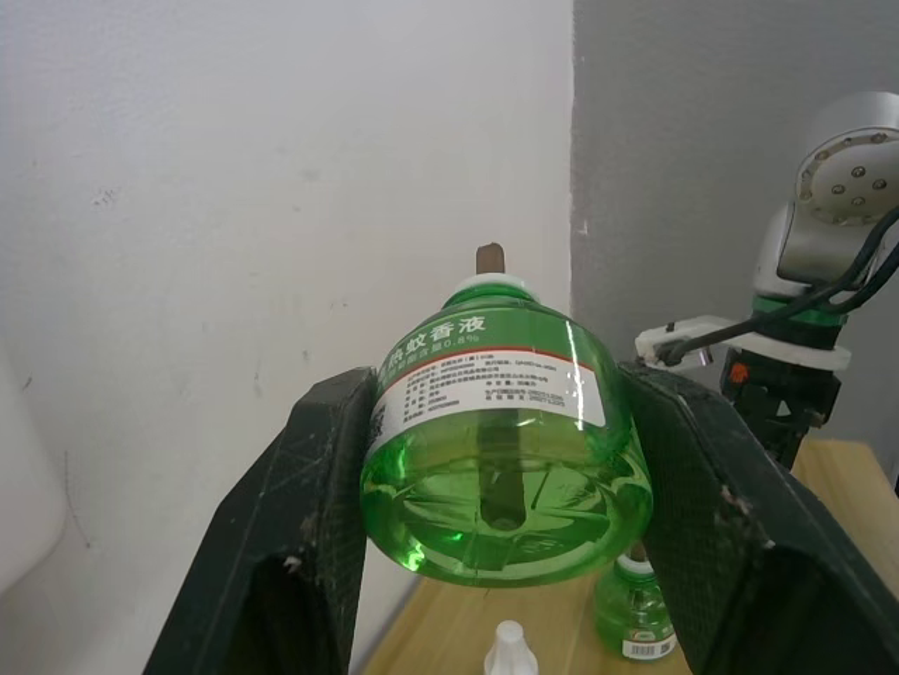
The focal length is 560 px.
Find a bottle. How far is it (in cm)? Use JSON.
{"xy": [503, 471], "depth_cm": 7.0}
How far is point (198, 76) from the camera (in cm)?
18.3
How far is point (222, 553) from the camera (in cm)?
5.8
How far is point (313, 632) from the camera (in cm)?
6.1
